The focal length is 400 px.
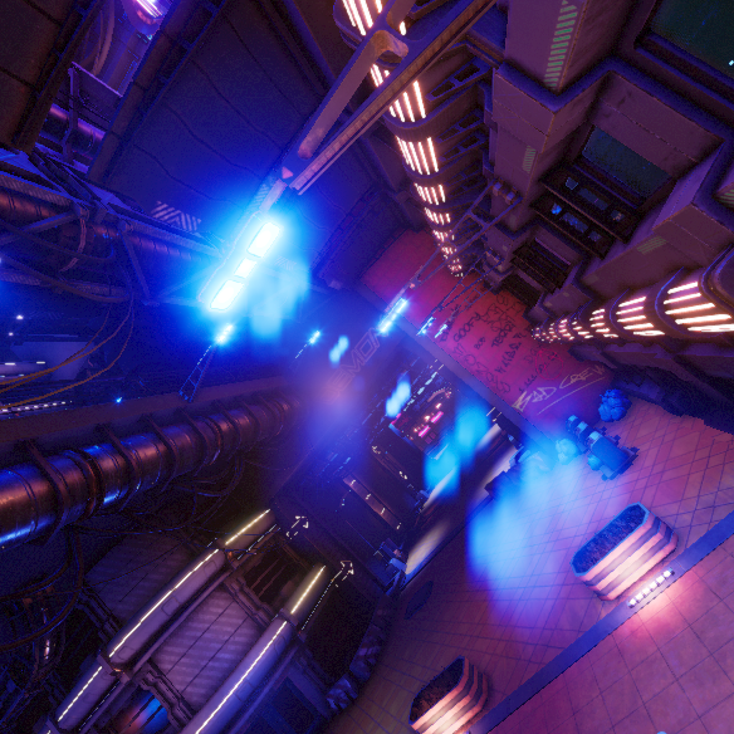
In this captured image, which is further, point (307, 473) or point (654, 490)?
point (307, 473)

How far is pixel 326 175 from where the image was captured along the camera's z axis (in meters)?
11.9

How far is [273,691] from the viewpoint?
58.6 feet

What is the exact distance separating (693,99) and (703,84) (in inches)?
5.7

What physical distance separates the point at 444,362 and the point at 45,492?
49.7 feet

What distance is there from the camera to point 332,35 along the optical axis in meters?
7.36

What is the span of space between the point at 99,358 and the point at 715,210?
35971 mm

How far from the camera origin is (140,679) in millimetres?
17290

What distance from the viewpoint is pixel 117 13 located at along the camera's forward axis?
3249cm

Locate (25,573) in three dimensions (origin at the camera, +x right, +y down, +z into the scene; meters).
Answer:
(-12.27, 7.44, 14.31)

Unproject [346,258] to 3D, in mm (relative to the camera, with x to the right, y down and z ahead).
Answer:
(-891, -4652, 17275)

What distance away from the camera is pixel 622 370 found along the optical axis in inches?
623

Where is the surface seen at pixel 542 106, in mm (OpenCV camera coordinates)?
(1729, -2571, 4003)

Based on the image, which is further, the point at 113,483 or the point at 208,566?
the point at 208,566

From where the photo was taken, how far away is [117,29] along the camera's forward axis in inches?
1284

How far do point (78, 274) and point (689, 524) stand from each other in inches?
806

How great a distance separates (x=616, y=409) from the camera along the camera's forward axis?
52.3 ft

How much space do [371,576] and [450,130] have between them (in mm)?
25411

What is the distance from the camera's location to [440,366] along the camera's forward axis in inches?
841

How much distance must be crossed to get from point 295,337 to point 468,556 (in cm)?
1463

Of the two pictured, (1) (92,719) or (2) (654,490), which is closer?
(2) (654,490)

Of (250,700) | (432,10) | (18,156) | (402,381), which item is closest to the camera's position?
(432,10)

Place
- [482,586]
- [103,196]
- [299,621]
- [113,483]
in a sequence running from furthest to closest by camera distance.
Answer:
[299,621] → [482,586] → [113,483] → [103,196]
